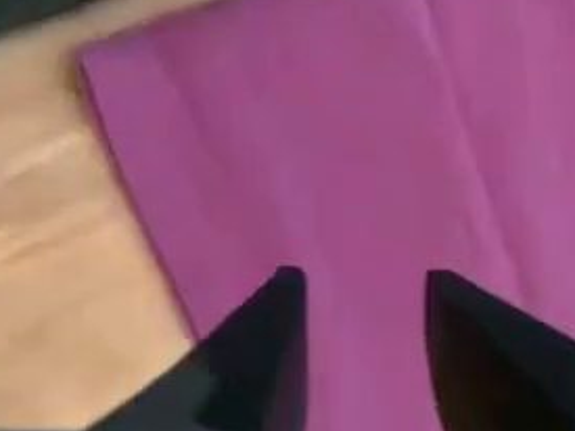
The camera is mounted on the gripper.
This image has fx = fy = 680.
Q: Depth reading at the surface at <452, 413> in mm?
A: Its depth is about 91 millimetres.
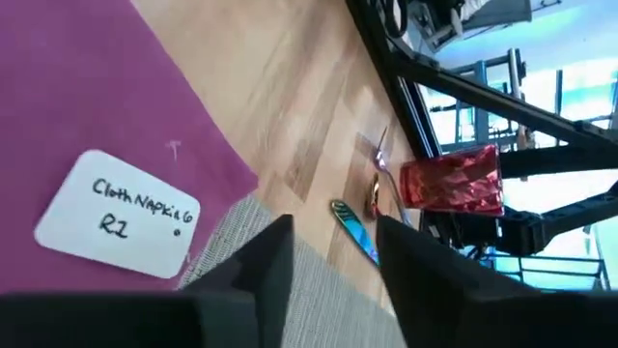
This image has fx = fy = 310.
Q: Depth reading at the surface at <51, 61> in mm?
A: Its depth is about 110 millimetres.
